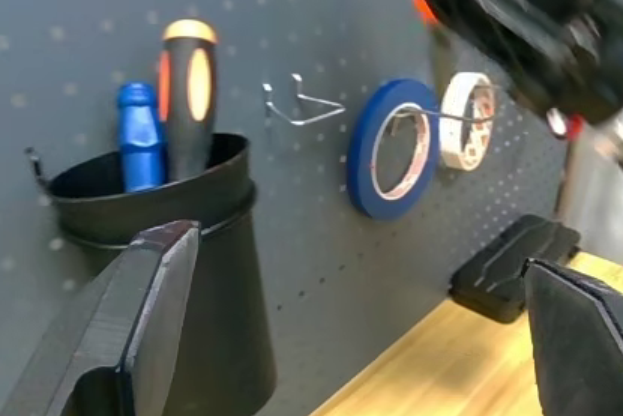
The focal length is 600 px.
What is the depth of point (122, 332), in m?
0.084
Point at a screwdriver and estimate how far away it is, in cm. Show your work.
Location: (188, 56)
Opposite edges: (159, 100), (215, 101)
Size in the image = √((215 - 159)² + (101 - 100)²) = 56 px
Actual size ≈ 2.6 cm
Depth = focal length · actual size / size in the image = 600 · 2.6 / 56 = 27.9 cm
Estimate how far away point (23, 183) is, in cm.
25.8
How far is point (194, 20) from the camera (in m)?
0.283
